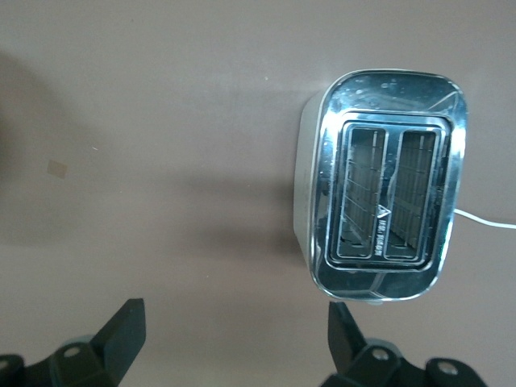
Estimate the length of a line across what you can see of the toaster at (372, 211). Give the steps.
True size ≈ 24.7 cm
Edges: (362, 300), (390, 69)
Size in pixels = √((390 - 362)² + (300 - 69)²) = 233 px
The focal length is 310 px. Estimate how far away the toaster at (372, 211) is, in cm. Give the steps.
Depth = focal length · true size / size in pixels = 310 · 24.7 / 233 = 32.9 cm
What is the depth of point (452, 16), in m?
0.46
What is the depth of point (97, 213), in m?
0.52
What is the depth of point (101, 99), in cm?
48.1
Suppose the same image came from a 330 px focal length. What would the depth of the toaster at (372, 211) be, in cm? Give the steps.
Depth = focal length · true size / size in pixels = 330 · 24.7 / 233 = 35.0 cm
